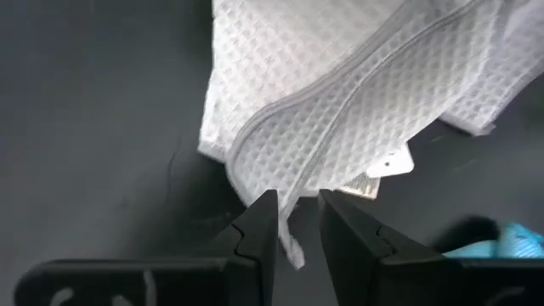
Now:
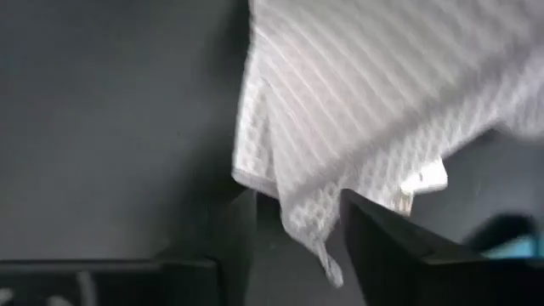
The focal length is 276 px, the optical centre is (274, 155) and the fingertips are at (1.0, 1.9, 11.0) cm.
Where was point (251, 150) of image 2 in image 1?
[214, 119]
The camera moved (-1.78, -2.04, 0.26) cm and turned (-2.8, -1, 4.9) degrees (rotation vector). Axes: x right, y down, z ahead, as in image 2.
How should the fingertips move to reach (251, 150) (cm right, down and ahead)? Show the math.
Match in image 1: (214, 119)
Lens distortion: small
Without the rotation = (214, 119) rotated by (2.8, 1, -4.9) degrees = (215, 110)
Disparity in y = 110 - 150 = -40 px
Pixels from centre = 110 - 155 = -45 px
Depth = (focal length * move down - pixels from centre * move ahead) / disparity = (276 * (-2.04) - (-45) * 0.26) / (-40) = (-563.04 - (-11.7)) / (-40) = -551.34 / (-40) = 13.8 cm
Right of the camera = (x - centre x) * depth / focal length = (251 - 274) * 13.8 / 276 = -1.2 cm
Down from the camera = (y - centre y) * depth / focal length = (150 - 155) * 13.8 / 276 = -0.2 cm
From the fingertips = (right, down, depth) - fingertips = (-1.2, -0.2, 13.8) - (1.0, 1.9, 11.0) = (-2.2, -2.1, 2.8) cm
Between the fingers? no
